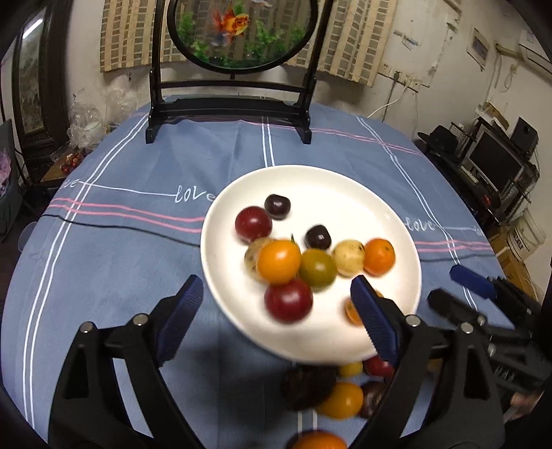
Looking through the camera, the pale yellow spotted fruit at (348,257) is about 20.2 cm away.
Looking through the camera, pixel (202,147) is about 34.5 cm away.
Looking through the camera, pixel (331,164) is about 38.9 cm away.
Looking through the camera, the white plate at (345,187) is about 29.8 cm away.
Looking through the camera, the orange fruit at (278,261) is about 15.4 cm away.
Looking through the camera, the black stand at (238,104) is about 41.6 cm away.
